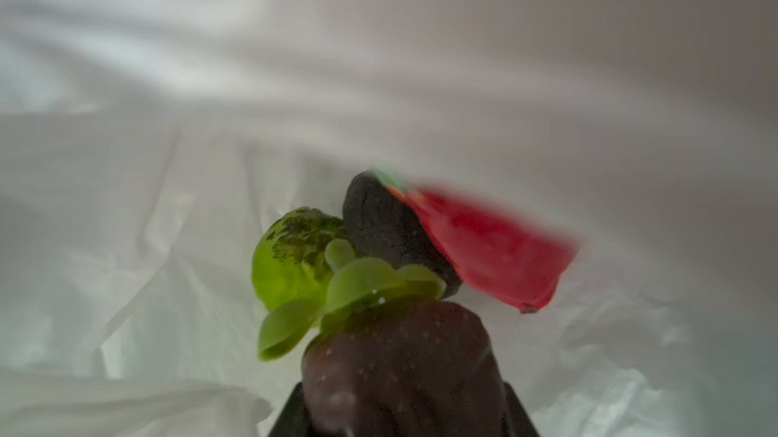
> With 10 inches more along my pointing direction, would I still be short of the green fruit located at (x=290, y=259)?
[a] No
[b] Yes
a
> what depth is the dark brown fruit located at (x=401, y=388) at
[a] 4.8 inches
[b] 3.0 inches
[c] 7.6 inches
[d] 12.0 inches
b
> Looking through the wrist camera, do I go up or down to face the dark brown fruit located at (x=401, y=388) head-on?
[a] down
[b] up
b
> Could you work out how far sideways the hand must move to line up with the green fruit located at (x=290, y=259)?
[a] 2.8 inches right
[b] 2.8 inches left
b
